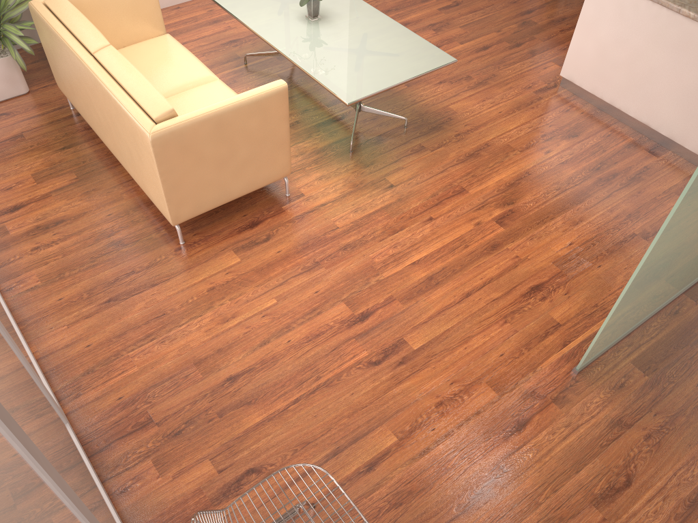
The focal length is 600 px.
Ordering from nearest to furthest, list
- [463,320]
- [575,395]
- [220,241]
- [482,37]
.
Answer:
[575,395] → [463,320] → [220,241] → [482,37]

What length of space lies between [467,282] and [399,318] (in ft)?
1.66

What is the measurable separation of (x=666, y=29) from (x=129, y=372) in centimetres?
408

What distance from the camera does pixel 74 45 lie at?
372 centimetres

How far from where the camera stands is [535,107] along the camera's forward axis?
4.91m

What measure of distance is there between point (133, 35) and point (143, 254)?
1.84 m

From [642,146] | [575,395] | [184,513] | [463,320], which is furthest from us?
[642,146]

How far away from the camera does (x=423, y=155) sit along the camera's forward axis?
443 centimetres

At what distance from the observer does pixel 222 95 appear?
4.09 meters

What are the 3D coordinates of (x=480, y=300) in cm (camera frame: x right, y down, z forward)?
(76, 23, 351)

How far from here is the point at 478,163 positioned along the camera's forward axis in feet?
14.4

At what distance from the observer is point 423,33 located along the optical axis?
566 centimetres

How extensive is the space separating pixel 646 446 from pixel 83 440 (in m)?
2.73

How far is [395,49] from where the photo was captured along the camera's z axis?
4.30m

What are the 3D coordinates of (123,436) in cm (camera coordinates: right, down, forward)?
(-109, 84, 283)

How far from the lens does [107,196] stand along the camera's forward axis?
401 centimetres

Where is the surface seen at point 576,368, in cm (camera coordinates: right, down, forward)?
(121, 57, 317)

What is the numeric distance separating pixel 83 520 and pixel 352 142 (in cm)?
337

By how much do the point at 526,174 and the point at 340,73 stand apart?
1.46 meters

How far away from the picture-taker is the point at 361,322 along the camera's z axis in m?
3.36

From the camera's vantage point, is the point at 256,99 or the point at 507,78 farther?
the point at 507,78

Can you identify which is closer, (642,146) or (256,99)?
(256,99)

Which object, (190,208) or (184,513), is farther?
(190,208)
